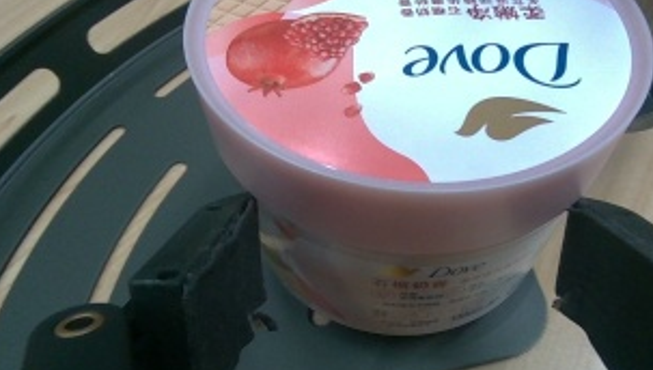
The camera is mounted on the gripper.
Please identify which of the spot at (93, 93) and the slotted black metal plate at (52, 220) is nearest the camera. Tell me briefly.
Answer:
That's the slotted black metal plate at (52, 220).
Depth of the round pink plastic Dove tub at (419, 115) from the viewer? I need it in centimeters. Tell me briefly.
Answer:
The round pink plastic Dove tub at (419, 115) sits about 7.2 centimeters away.
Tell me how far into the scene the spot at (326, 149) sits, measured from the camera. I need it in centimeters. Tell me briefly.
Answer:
Around 7.0 centimeters.
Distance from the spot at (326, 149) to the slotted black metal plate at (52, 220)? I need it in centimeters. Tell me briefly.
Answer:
It's about 16.2 centimeters.
